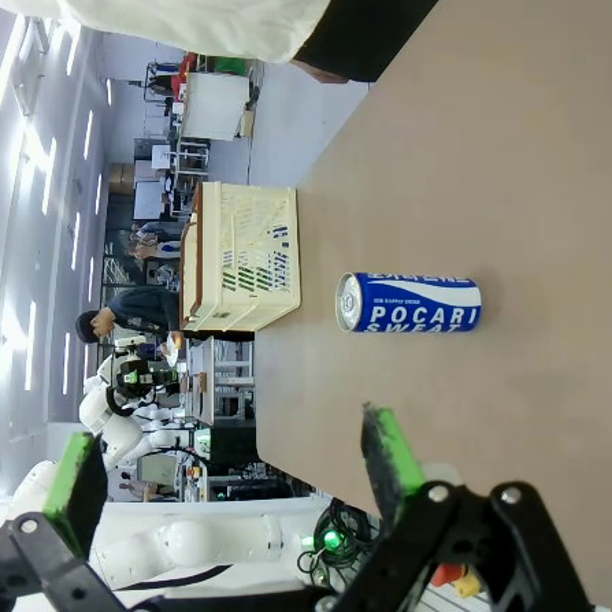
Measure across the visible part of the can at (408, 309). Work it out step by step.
Actual size ≈ 5.0 cm
Endpoints: (408, 275), (408, 332)
Size in the image = 332 - 275 = 57 px
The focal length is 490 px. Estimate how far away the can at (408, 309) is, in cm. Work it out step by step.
Distance from the camera = focal length × actual size / size in the image = 490 × 5.0 / 57 = 43.0 cm
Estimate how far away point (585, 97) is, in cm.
29.2
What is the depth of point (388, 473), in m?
0.11
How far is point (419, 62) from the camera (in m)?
0.54
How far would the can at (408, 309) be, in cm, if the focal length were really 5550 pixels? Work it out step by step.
Distance from the camera = focal length × actual size / size in the image = 5550 × 5.0 / 57 = 486.8 cm
